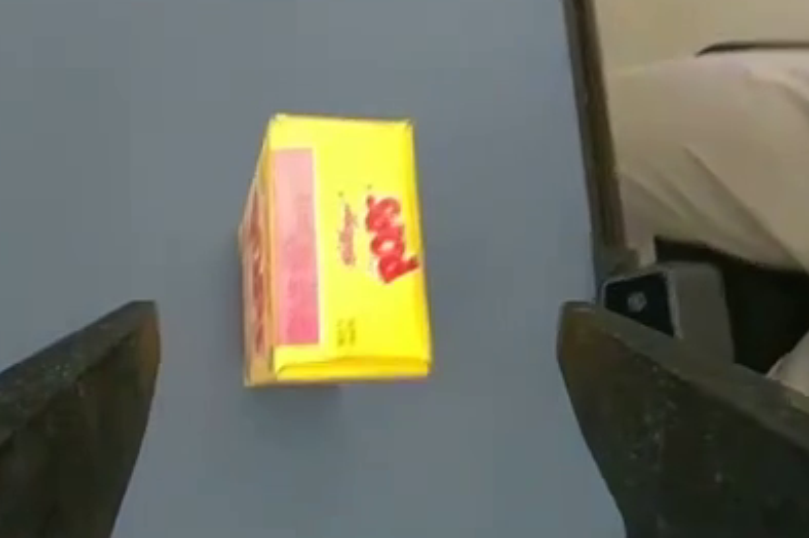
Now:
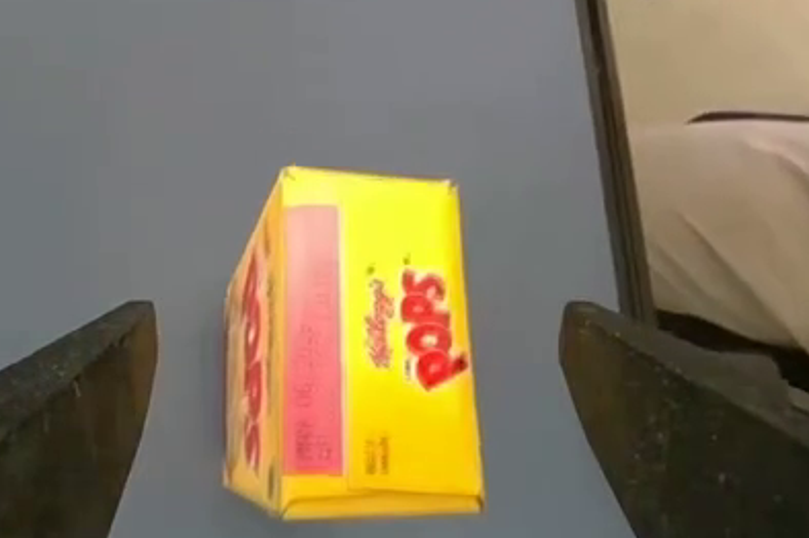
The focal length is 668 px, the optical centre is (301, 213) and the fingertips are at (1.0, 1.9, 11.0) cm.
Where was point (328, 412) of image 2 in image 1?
[308, 302]
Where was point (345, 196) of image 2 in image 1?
[319, 139]
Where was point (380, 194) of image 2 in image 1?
[348, 135]
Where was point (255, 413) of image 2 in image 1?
[261, 315]
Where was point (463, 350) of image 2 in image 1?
[414, 253]
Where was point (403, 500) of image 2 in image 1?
[367, 364]
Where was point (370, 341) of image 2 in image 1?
[341, 249]
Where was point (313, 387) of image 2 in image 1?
[296, 283]
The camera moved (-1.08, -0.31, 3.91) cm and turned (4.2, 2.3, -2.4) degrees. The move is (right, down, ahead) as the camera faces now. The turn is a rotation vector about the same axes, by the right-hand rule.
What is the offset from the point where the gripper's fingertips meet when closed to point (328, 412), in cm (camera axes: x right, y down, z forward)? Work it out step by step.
Match in image 1: (308, 302)
Lens distortion: small
With the camera's turn undone = (308, 302) rotated by (-4.2, -2.3, 2.4) degrees = (276, 352)
Disparity in y = 352 - 412 = -60 px
Pixels from centre = 352 - 213 = 139 px
Depth = (focal length × move down - pixels from centre × move ahead) / disparity = (668 × (-0.31) - 139 × 3.91) / (-60) = (-207.08 - 543.49) / (-60) = -750.57 / (-60) = 12.5 cm
Right of the camera = (x - centre x) × depth / focal length = (328 - 301) × 12.5 / 668 = 0.5 cm
Down from the camera = (y - centre y) × depth / focal length = (412 - 213) × 12.5 / 668 = 3.7 cm
Offset = (right, down, depth) - fingertips = (0.5, 3.7, 12.5) - (1.0, 1.9, 11.0) = (-0.5, 1.8, 1.5) cm
Between the fingers? no
